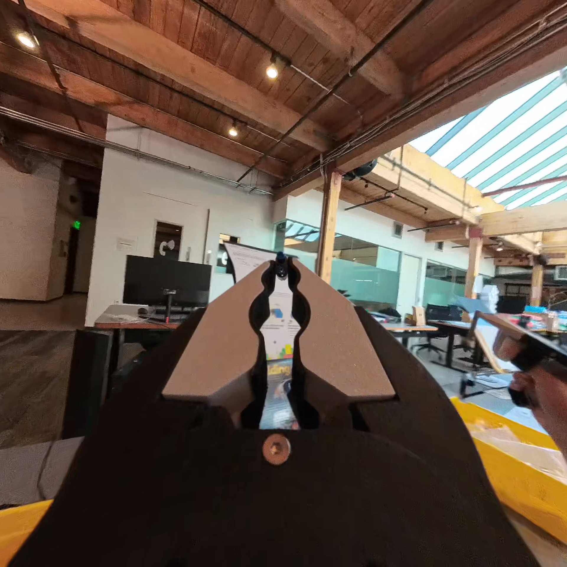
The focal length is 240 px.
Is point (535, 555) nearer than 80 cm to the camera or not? Yes.
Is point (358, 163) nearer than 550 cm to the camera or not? Yes.
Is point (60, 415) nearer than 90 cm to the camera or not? No.
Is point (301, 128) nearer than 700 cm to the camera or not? Yes.
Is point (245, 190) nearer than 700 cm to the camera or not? Yes.
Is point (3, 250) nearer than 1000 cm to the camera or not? Yes.
